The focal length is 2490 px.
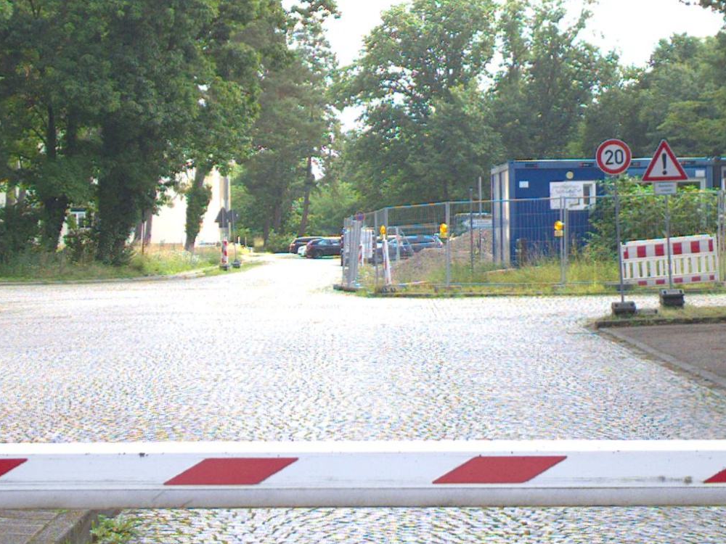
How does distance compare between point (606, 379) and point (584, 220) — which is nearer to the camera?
point (606, 379)

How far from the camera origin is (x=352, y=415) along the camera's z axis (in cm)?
2079

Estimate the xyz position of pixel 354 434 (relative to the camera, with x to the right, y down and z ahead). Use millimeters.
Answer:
(-64, 1226, 18908)

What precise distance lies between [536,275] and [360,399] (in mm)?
33645

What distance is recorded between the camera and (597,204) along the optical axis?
5624cm

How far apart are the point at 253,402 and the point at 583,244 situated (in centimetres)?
3772

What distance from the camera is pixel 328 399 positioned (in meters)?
22.8

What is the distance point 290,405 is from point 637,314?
20.7m

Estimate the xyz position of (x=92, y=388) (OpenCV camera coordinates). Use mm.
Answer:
(-2531, 1083, 23279)

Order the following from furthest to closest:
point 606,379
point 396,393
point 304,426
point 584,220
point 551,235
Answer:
1. point 551,235
2. point 584,220
3. point 606,379
4. point 396,393
5. point 304,426

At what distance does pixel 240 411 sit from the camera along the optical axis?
20864mm

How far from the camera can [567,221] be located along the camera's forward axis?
194 ft

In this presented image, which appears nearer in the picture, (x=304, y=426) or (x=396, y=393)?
(x=304, y=426)

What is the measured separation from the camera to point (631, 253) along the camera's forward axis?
56.7 metres

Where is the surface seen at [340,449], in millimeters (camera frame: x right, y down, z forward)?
(-156, 1257, 17708)

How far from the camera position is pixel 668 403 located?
23.2 metres

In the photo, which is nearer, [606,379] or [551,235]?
[606,379]

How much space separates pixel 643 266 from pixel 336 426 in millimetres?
33194

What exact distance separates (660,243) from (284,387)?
94.2 ft

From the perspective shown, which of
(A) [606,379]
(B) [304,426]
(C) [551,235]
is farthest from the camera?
(C) [551,235]

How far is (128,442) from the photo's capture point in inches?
698

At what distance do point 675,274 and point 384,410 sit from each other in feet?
103

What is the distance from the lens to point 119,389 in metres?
23.2
